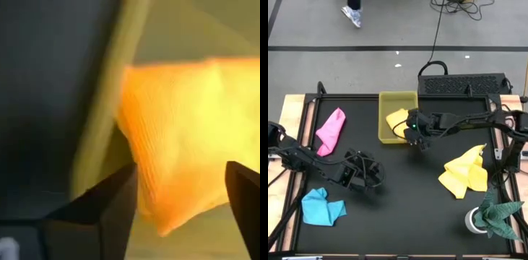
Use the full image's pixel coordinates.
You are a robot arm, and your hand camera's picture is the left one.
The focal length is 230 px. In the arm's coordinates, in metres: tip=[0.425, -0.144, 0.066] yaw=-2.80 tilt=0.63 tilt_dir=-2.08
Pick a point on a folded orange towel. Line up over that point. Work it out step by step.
Folded orange towel: pixel (204, 137)
Going straight down, the gripper lands at: (154, 165)
Gap right in the image ≈ 0.036 m
Gap up in the image ≈ 0.016 m
Image right, in the arm's axes = (cos(yaw), sin(yaw)) = (cos(-2.80), sin(-2.80)) = (-0.942, -0.335)
Image up, in the arm's axes = (-sin(yaw), cos(yaw)) = (0.335, -0.942)
Move = gap right × image right + gap up × image up = 0.036 × (-0.942, -0.335) + 0.016 × (0.335, -0.942) = (-0.029, -0.027) m
Target = tip + move = (0.425, -0.144) + (-0.029, -0.027) = (0.396, -0.171) m
Length of the move = √((-0.029)² + (-0.027)²) = 0.040 m
Lined up before the move (within 0.02 m)? 0.040 ≥ 0.02, so no
